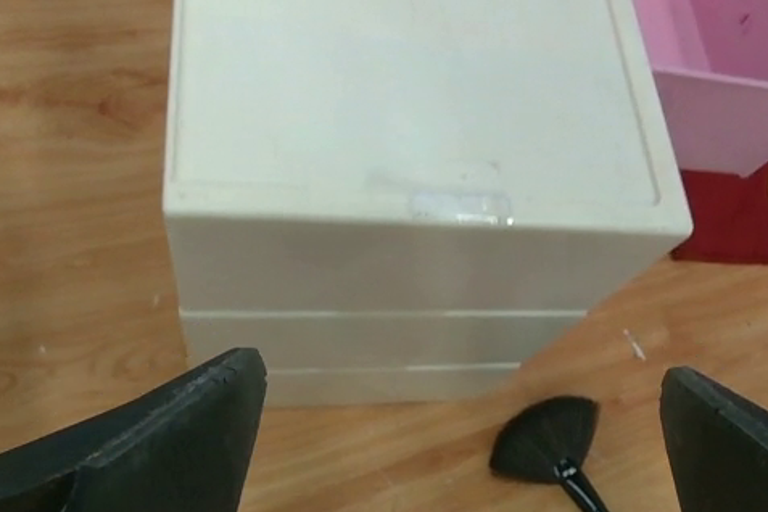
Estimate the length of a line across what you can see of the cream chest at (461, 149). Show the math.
True size ≈ 16.7 cm
Endpoints: (165, 149), (672, 149)
Apparent size = 672 − 165 = 507 px
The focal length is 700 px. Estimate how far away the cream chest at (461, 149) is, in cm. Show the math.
Depth = focal length × true size ÷ apparent size = 700 × 16.7 ÷ 507 = 23.1 cm
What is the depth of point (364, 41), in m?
0.23
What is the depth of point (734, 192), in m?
0.57
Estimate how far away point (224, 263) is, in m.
0.22
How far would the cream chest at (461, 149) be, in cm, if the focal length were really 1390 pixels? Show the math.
Depth = focal length × true size ÷ apparent size = 1390 × 16.7 ÷ 507 = 45.8 cm
